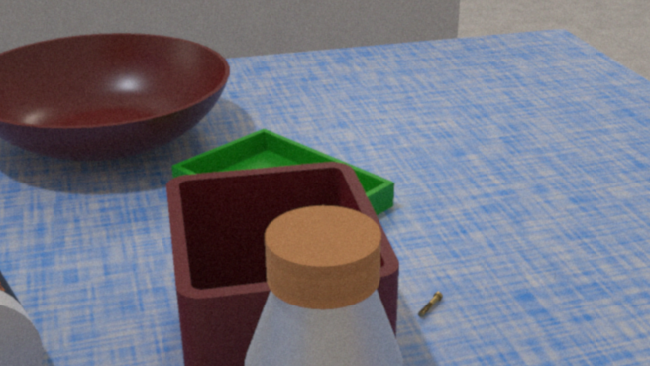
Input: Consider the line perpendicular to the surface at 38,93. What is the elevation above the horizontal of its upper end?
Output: 51 deg.
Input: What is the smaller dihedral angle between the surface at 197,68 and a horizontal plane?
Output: 57 deg.
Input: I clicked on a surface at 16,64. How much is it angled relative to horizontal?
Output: 62 deg.
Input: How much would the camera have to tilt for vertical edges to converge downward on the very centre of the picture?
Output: 62 deg.
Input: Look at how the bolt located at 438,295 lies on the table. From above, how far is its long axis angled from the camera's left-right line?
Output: 56 deg.
